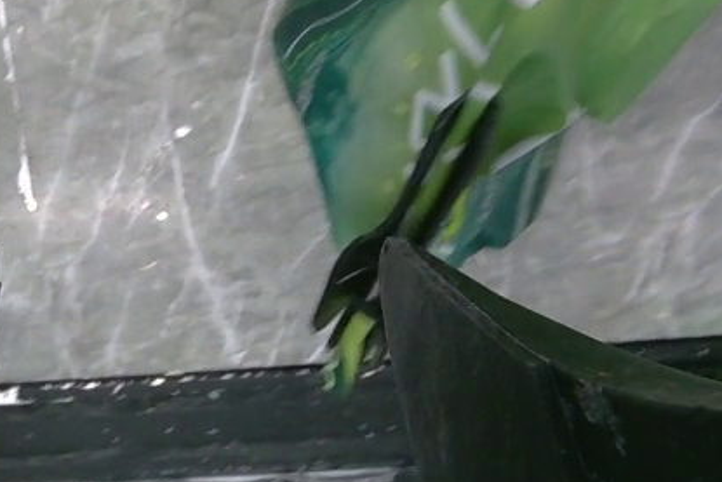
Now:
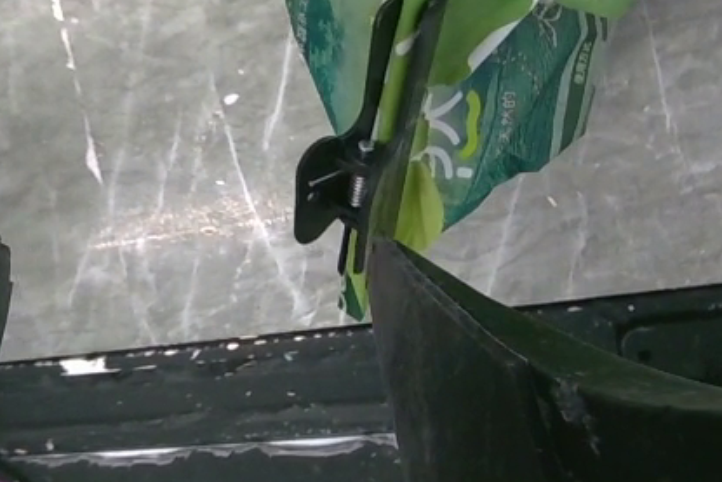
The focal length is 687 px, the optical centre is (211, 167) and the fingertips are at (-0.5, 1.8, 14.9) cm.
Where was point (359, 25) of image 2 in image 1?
[380, 108]
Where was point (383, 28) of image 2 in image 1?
[439, 134]
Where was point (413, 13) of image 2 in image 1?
[470, 123]
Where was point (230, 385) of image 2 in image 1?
[151, 421]
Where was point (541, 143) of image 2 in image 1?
[506, 219]
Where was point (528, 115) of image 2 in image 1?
[503, 197]
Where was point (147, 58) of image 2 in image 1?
[96, 79]
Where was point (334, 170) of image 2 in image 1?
[360, 267]
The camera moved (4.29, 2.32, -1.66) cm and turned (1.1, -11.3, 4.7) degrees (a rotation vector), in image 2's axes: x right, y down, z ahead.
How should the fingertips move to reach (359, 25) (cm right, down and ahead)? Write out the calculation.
In image 1: (380, 108)
Lens distortion: small
Corrected for the turn = (380, 108) rotated by (-1.1, 11.3, -4.7) degrees = (527, 97)
Disparity in x = 527 - 359 = 168 px
Pixels from centre = 527 - 211 = 316 px
Depth = (focal length * move right - pixels from centre * move ahead) / disparity = (687 * 4.29 - 316 * (-1.66)) / 168 = (2947.23 - (-524.56)) / 168 = 3471.79 / 168 = 20.7 cm
Right of the camera = (x - centre x) * depth / focal length = (359 - 211) * 20.7 / 687 = 4.5 cm
Down from the camera = (y - centre y) * depth / focal length = (25 - 167) * 20.7 / 687 = -4.3 cm
Offset = (right, down, depth) - fingertips = (4.5, -4.3, 20.7) - (-0.5, 1.8, 14.9) = (5.0, -6.1, 5.8) cm
Between the fingers? no
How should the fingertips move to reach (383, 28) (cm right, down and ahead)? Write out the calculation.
In image 1: (439, 134)
Lens distortion: small
Corrected for the turn = (439, 134) rotated by (-1.1, 11.3, -4.7) degrees = (598, 119)
Disparity in x = 598 - 383 = 215 px
Pixels from centre = 598 - 211 = 387 px
Depth = (focal length * move right - pixels from centre * move ahead) / disparity = (687 * 4.29 - 387 * (-1.66)) / 215 = (2947.23 - (-642.42)) / 215 = 3589.65 / 215 = 16.7 cm
Right of the camera = (x - centre x) * depth / focal length = (383 - 211) * 16.7 / 687 = 4.2 cm
Down from the camera = (y - centre y) * depth / focal length = (28 - 167) * 16.7 / 687 = -3.4 cm
Offset = (right, down, depth) - fingertips = (4.2, -3.4, 16.7) - (-0.5, 1.8, 14.9) = (4.7, -5.2, 1.8) cm
Between the fingers? no
